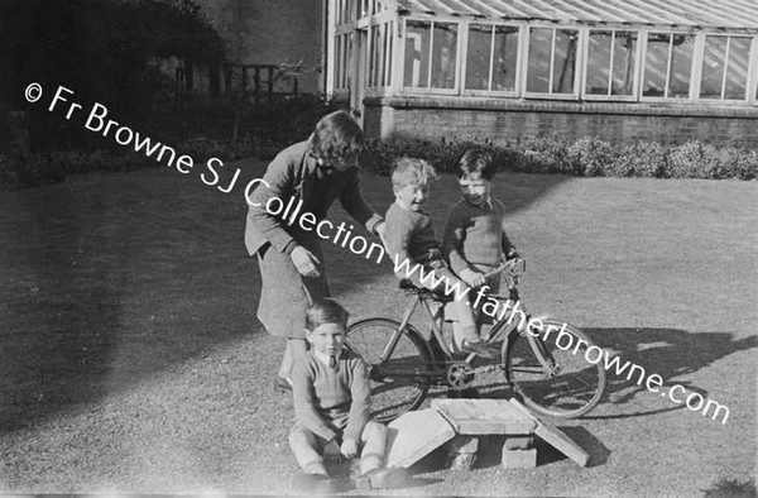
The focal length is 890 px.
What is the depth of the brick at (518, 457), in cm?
421.5
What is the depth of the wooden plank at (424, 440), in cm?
414.5
